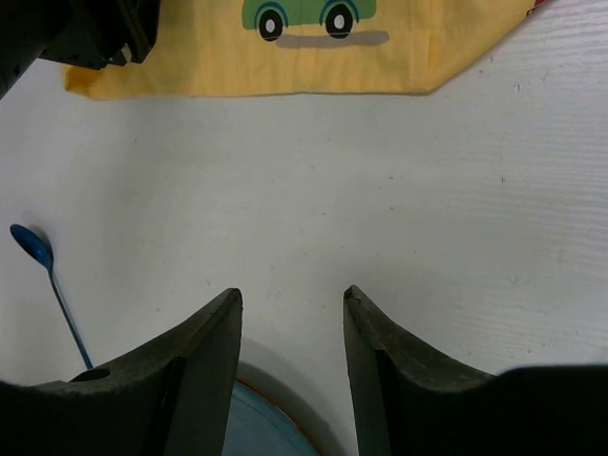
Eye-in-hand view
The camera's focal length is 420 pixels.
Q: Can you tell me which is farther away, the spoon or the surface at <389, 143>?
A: The spoon
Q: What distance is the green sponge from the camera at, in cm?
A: I can't see the green sponge here.
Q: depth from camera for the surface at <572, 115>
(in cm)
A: About 18.6 centimeters
